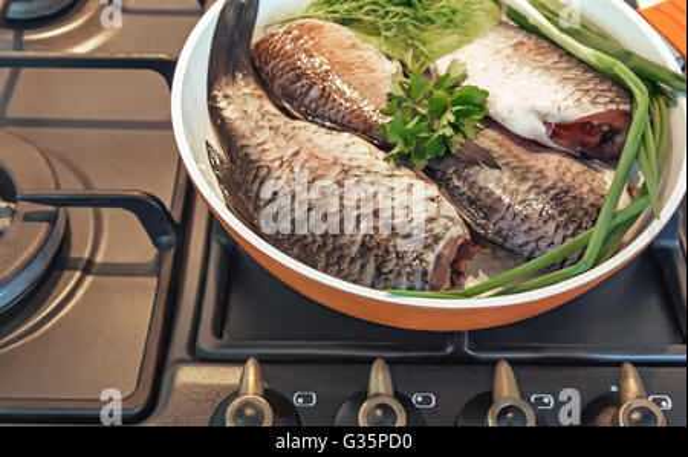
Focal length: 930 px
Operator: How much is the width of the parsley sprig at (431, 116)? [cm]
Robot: ~5.4 centimeters
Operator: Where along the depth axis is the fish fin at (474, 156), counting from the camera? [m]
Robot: ~0.533 meters
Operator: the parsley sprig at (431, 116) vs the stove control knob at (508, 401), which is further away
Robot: the parsley sprig
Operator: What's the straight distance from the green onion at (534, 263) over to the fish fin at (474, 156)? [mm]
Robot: ~78 millimeters
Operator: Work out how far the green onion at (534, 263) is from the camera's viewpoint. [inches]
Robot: ~19.3 inches
